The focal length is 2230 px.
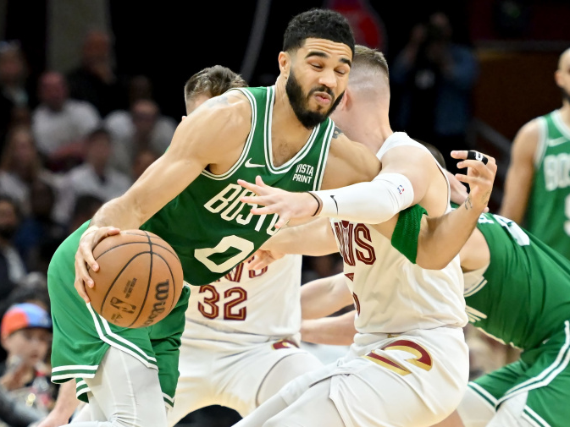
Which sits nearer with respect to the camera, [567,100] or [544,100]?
[567,100]

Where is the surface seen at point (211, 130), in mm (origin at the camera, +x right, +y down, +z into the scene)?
(-268, -302, 8144)

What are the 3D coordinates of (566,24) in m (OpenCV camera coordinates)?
(3.31, -2.24, 26.29)

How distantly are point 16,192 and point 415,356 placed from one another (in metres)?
12.2

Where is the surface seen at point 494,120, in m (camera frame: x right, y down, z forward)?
(2.45, -1.09, 26.13)

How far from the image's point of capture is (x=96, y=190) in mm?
20553

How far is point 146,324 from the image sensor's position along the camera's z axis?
804cm

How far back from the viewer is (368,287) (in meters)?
8.98

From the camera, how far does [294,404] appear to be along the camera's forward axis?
842cm

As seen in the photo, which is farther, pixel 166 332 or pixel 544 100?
pixel 544 100

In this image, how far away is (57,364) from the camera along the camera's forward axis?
8.74 m

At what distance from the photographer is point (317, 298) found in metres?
11.1

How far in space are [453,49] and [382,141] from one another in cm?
1364

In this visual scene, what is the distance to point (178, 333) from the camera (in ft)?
30.4

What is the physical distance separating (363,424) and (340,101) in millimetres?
1362

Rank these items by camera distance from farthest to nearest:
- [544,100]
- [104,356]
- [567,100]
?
[544,100] → [567,100] → [104,356]

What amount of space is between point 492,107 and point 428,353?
698 inches

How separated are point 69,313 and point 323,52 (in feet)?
4.77

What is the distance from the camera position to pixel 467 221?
8.48 m

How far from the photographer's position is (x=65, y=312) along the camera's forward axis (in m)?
8.82

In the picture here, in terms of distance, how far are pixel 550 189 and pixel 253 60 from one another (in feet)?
31.2

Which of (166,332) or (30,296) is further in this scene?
(30,296)

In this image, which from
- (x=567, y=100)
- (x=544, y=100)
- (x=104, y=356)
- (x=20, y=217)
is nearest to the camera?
(x=104, y=356)
